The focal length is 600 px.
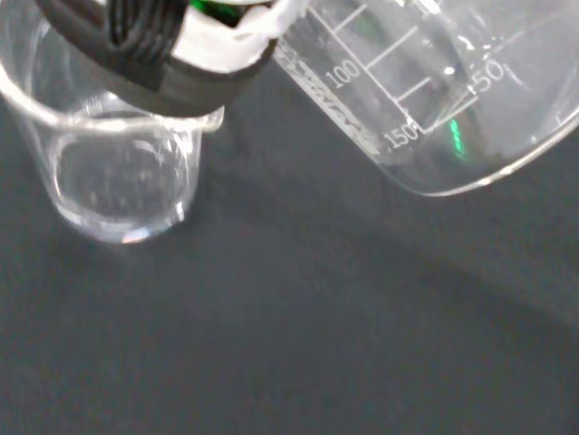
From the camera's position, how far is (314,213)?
0.947ft

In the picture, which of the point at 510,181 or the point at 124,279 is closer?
the point at 124,279

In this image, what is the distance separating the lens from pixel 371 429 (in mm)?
256

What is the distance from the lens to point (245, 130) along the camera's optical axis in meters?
0.298

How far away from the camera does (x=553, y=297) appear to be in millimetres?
296

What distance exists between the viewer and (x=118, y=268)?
10.31 inches

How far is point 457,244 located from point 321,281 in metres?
0.073

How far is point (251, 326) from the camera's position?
0.263 meters

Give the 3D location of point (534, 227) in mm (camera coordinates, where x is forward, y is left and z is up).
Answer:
(309, -125, -5)

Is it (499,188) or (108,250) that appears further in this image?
(499,188)

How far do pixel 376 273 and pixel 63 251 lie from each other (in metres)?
0.140

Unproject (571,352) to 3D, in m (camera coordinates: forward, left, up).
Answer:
(0.286, -0.133, -0.064)

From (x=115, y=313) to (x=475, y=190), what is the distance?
0.186 meters

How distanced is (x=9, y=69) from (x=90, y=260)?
0.090 metres

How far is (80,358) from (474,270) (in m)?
0.183

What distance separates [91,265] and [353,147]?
13.7cm

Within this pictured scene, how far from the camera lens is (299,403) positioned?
255 millimetres

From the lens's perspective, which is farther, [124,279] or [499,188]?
[499,188]

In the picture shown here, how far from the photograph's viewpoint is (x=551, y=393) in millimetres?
276

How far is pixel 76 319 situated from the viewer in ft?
0.824

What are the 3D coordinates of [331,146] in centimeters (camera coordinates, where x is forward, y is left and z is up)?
(30.4, -2.1, 3.6)
